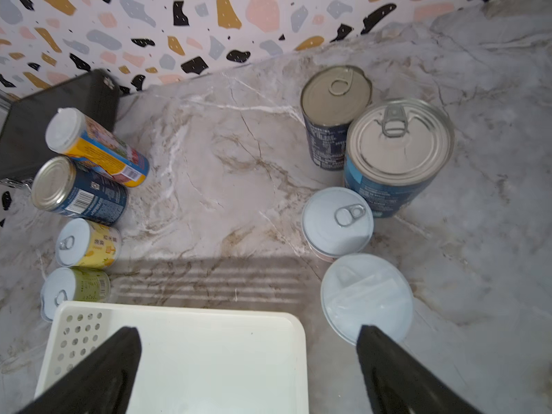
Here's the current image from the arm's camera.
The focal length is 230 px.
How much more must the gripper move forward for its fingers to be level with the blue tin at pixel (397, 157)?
about 14.5 cm
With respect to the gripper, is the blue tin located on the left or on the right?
right
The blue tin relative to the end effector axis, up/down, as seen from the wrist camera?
3.0 cm up
